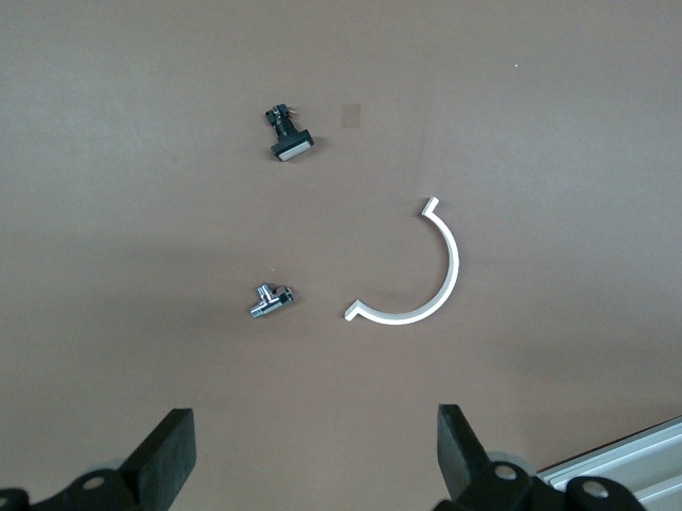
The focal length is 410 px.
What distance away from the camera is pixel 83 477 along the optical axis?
0.334ft

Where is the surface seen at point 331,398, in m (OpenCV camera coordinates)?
(-0.017, 0.196, 0.583)

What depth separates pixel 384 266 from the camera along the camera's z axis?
0.56 meters

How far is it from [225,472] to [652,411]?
0.62 metres

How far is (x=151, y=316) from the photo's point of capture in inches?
22.37

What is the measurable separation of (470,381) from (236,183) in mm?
420

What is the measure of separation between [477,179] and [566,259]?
0.16 meters

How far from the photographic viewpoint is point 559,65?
51.7 centimetres

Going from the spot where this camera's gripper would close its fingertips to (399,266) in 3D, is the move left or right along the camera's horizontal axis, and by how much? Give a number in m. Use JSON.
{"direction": "right", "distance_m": 0.084}

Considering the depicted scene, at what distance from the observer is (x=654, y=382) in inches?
22.49

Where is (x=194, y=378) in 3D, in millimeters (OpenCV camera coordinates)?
(-211, 167, 581)

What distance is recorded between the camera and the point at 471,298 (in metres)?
0.56

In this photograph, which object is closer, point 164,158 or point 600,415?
point 164,158

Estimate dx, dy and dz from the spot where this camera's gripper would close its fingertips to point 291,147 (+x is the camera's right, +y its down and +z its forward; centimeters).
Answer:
(-5.5, -20.1, 34.5)

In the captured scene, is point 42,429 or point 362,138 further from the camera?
point 42,429

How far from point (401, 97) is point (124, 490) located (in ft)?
1.69

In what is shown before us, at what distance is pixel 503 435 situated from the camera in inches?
23.10

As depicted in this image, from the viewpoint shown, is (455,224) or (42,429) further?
(42,429)

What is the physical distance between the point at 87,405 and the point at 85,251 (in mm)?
223

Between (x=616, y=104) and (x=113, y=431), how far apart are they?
0.82 m

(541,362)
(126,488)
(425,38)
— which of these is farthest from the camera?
(541,362)

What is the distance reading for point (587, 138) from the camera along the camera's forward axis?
528 millimetres

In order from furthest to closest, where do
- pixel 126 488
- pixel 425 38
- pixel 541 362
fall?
pixel 541 362 > pixel 425 38 > pixel 126 488

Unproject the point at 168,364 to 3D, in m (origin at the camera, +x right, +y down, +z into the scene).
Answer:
(-0.247, 0.147, 0.578)

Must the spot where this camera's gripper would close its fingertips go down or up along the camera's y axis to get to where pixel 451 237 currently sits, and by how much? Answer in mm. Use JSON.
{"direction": "up", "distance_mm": 91}

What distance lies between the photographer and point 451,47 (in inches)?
20.27

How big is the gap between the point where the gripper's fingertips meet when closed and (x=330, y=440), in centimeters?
47.1
